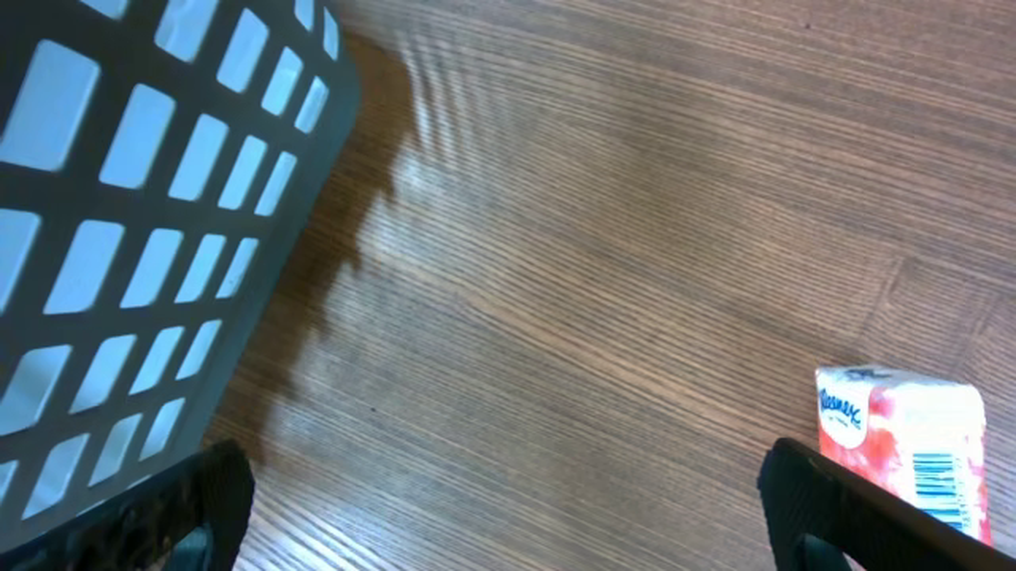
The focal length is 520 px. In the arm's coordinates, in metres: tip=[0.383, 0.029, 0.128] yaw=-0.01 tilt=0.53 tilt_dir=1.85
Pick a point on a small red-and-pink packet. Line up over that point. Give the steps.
Small red-and-pink packet: pixel (900, 419)
Where the gripper would land: (559, 378)
Offset right in the picture ≈ 0.112 m
Offset up in the picture ≈ -0.004 m
Picture right, in the arm's axes = (cos(yaw), sin(yaw)) = (cos(-0.01), sin(-0.01)) = (1.000, -0.010)
Picture up, in the arm's axes = (-sin(yaw), cos(yaw)) = (0.010, 1.000)
Move = offset right · picture right + offset up · picture up = 0.112 · (1.000, -0.010) + (-0.004) · (0.010, 1.000) = (0.112, -0.005) m
Target = tip + move = (0.383, 0.029) + (0.112, -0.005) = (0.495, 0.024) m
Distance to move = √(0.112² + (-0.005)²) = 0.112 m
Lined up to begin with (within 0.02 m)? 0.112 ≥ 0.02, so no
